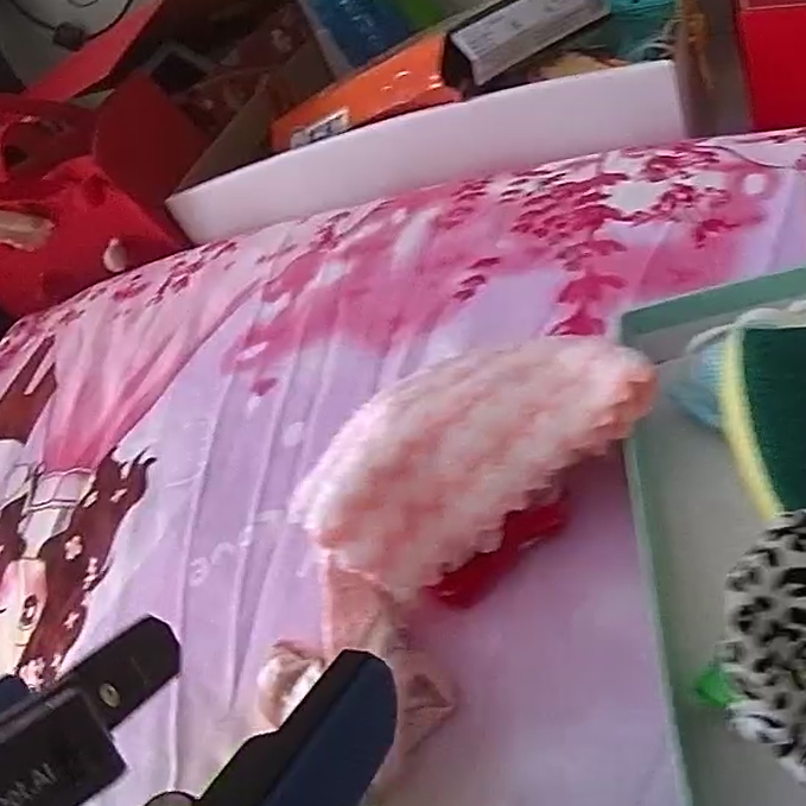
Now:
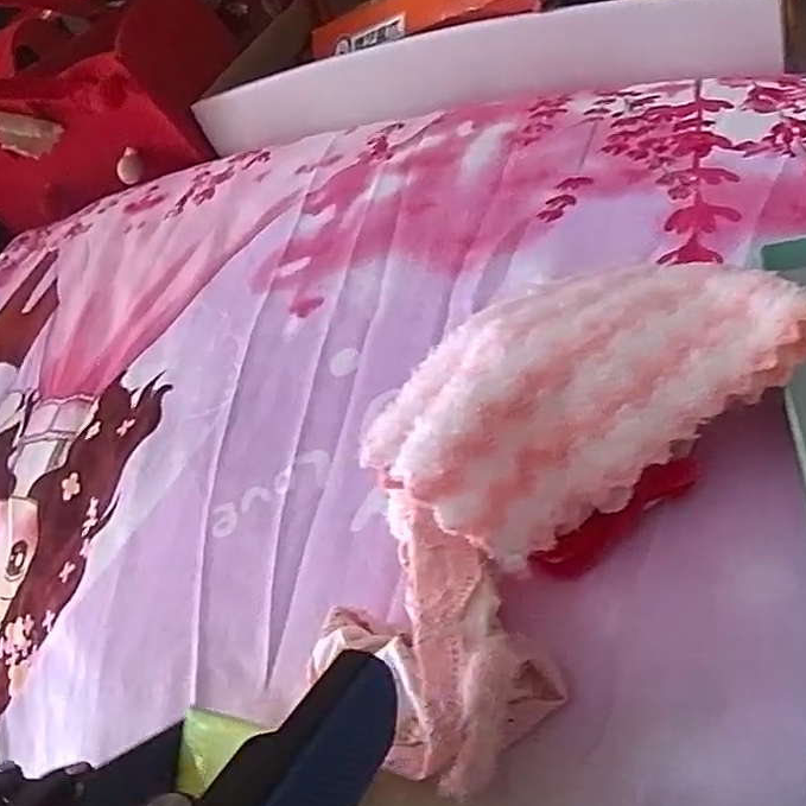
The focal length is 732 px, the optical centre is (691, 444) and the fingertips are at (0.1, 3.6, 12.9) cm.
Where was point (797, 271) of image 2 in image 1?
[649, 334]
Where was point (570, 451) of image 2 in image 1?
[444, 503]
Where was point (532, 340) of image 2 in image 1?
[411, 413]
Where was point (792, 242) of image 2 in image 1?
[650, 307]
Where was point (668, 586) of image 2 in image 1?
[539, 612]
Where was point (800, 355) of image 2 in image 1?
[638, 411]
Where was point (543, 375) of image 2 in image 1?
[417, 443]
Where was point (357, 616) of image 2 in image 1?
[293, 646]
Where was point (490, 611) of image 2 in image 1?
[388, 637]
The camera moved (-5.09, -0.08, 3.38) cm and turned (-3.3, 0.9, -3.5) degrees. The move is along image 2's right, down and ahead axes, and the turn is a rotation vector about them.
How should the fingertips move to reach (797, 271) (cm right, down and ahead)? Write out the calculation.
Match in image 1: (649, 334)
Lens distortion: small
Corrected for the turn = (649, 334) rotated by (3.3, -0.9, 3.5) degrees = (645, 288)
Disparity in x = 645 - 797 = -152 px
Pixels from centre = 645 - 691 = -46 px
Depth = (focal length · move right - pixels from centre · move ahead) / disparity = (732 · (-5.09) - (-46) · 3.38) / (-152) = (-3725.88 - (-155.48)) / (-152) = -3570.4 / (-152) = 23.5 cm
Right of the camera = (x - centre x) · depth / focal length = (797 - 691) · 23.5 / 732 = 3.4 cm
Down from the camera = (y - centre y) · depth / focal length = (271 - 444) · 23.5 / 732 = -5.6 cm
From the fingertips = (right, down, depth) - fingertips = (3.4, -5.6, 23.5) - (0.1, 3.6, 12.9) = (3.3, -9.2, 10.6) cm
Would closing now pinch that exact spot? no
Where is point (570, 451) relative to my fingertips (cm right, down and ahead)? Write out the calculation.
Match in image 1: (444, 503)
Lens distortion: too large to triangulate
Estimated depth ≈ 18.4 cm
Right of the camera = (x - centre x) · depth / focal length = (570 - 691) · 18.4 / 732 = -3.0 cm
Down from the camera = (y - centre y) · depth / focal length = (451 - 444) · 18.4 / 732 = 0.2 cm
From the fingertips = (right, down, depth) - fingertips = (-3.0, 0.2, 18.4) - (0.1, 3.6, 12.9) = (-3.1, -3.4, 5.5) cm
Would closing now pinch that exact spot? no
